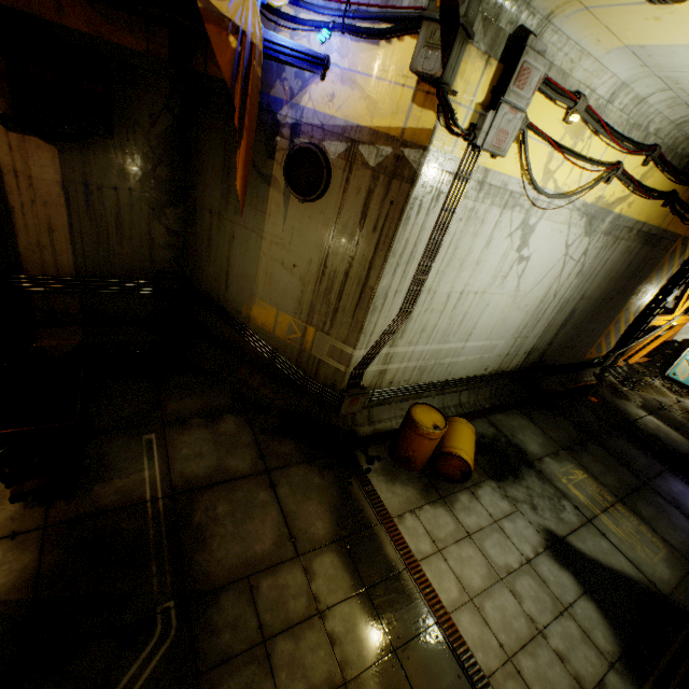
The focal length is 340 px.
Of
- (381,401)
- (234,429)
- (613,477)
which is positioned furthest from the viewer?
(613,477)

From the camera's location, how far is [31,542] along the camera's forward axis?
4.32 meters

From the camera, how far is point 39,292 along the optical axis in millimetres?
6469

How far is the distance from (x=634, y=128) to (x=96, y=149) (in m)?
9.31

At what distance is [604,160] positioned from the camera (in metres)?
6.31

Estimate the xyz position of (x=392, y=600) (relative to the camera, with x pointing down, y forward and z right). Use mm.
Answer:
(3647, 4914, 683)

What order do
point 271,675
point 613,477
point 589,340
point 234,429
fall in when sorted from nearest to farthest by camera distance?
point 271,675 → point 234,429 → point 613,477 → point 589,340

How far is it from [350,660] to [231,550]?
2.03 m

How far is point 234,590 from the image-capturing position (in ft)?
14.7

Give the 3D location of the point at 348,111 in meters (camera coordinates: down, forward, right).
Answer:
(-3.24, 4.79, 0.05)

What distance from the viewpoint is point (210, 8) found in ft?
12.7

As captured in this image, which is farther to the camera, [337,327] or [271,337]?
[271,337]

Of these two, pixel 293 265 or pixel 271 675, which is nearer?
pixel 271 675

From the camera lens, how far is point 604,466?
8852 mm

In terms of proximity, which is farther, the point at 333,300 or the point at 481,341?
the point at 481,341

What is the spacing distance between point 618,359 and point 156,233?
1649 centimetres

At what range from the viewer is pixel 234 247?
657 centimetres

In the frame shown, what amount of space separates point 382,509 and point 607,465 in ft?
22.3

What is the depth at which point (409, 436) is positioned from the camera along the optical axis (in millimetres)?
6570

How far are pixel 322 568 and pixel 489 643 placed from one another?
252 centimetres

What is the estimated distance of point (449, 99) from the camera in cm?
428

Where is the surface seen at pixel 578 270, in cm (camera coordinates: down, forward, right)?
(-176, 824, 560)

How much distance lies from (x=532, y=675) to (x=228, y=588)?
423cm
